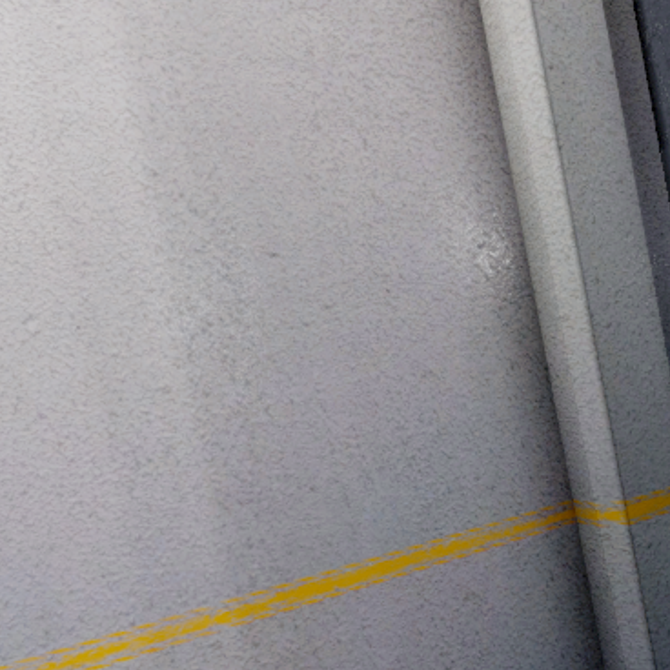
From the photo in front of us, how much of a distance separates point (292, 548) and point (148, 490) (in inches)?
24.4

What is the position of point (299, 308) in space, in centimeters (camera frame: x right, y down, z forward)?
(-15, -9, 246)

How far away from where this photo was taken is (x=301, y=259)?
8.21 feet

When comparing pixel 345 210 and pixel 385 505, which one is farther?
pixel 345 210

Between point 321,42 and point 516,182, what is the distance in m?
1.08

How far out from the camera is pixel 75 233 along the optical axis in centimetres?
224

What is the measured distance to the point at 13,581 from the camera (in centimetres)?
196

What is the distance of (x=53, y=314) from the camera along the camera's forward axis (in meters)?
2.16

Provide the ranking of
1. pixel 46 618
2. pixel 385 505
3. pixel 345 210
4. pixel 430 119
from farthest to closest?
pixel 430 119, pixel 345 210, pixel 385 505, pixel 46 618

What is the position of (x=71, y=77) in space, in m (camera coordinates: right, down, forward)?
(-1.00, -0.95, 2.33)

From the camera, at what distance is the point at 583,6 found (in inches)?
114

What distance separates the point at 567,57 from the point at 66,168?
7.24ft

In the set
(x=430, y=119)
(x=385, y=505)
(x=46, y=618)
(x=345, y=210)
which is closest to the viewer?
(x=46, y=618)

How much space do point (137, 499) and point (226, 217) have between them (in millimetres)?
1170

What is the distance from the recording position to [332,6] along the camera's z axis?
9.00 ft

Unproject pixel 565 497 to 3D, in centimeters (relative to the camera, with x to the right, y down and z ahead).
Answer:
(110, 79, 273)

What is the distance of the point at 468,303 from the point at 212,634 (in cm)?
180

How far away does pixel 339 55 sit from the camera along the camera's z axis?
8.92 feet

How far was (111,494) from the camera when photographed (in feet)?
6.92

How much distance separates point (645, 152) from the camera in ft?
10.5

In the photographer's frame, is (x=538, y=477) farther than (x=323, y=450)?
Yes

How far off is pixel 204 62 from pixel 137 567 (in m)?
2.01

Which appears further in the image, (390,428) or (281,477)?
(390,428)
